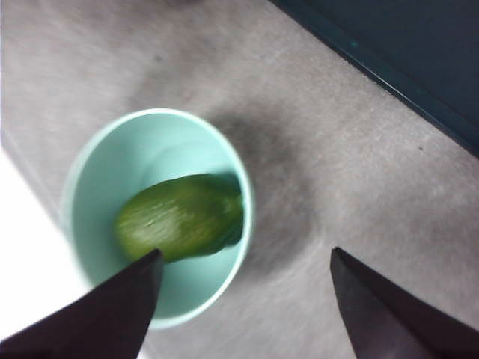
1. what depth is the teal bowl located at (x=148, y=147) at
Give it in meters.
~0.225 m
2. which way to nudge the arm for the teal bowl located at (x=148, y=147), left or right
left
